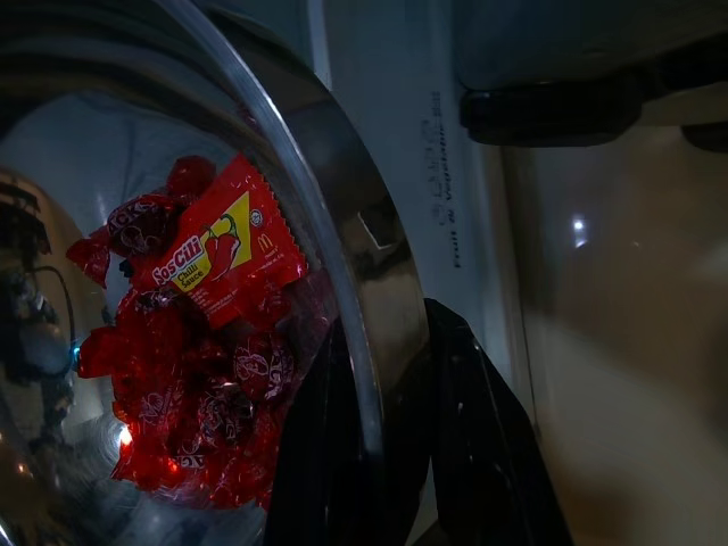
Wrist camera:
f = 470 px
the point at column 229, row 263 depth from viewpoint (inches): 5.1
estimated depth of the point at column 166, row 323 (inches): 5.6
the point at column 505, row 440 z distance from camera (inches): 2.5
the point at column 125, row 166 z distance from camera (inches): 5.8
the point at column 302, row 259 compared to the point at column 249, row 109, nearer: point at column 249, row 109
